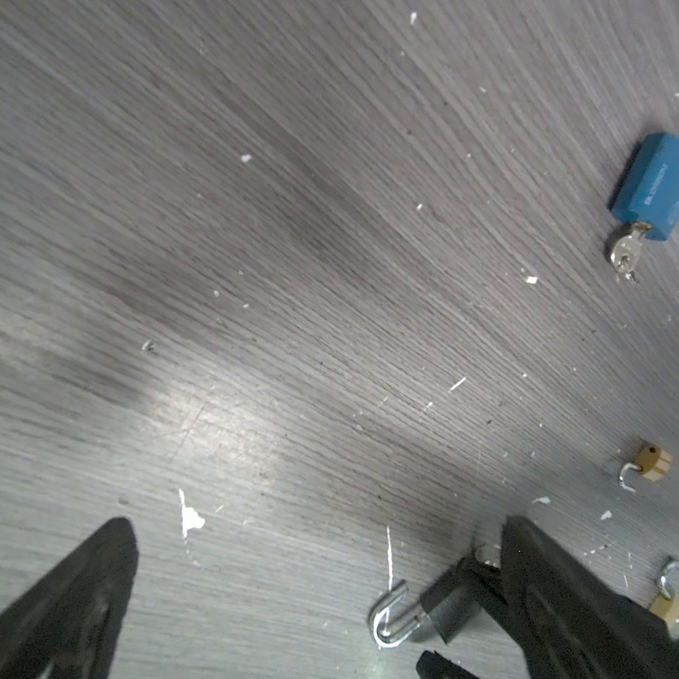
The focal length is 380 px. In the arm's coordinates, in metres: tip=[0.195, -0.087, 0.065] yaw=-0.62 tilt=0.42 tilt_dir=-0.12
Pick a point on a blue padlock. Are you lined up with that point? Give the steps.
Blue padlock: pixel (674, 168)
Where the gripper would land: (253, 422)
Offset right in the image: about 0.195 m
Offset up in the image: about 0.092 m
Image right, in the arm's axes = (cos(yaw), sin(yaw)) = (cos(-0.62), sin(-0.62)) = (0.814, -0.581)
Image up, in the arm's axes = (-sin(yaw), cos(yaw)) = (0.581, 0.814)
Move = offset right * image right + offset up * image up = 0.195 * (0.814, -0.581) + 0.092 * (0.581, 0.814) = (0.212, -0.038) m
Target = tip + move = (0.195, -0.087) + (0.212, -0.038) = (0.407, -0.125) m
Distance to move = sqrt(0.212^2 + (-0.038)^2) = 0.215 m
Lined up (within 0.02 m)? 0.215 >= 0.02, so no
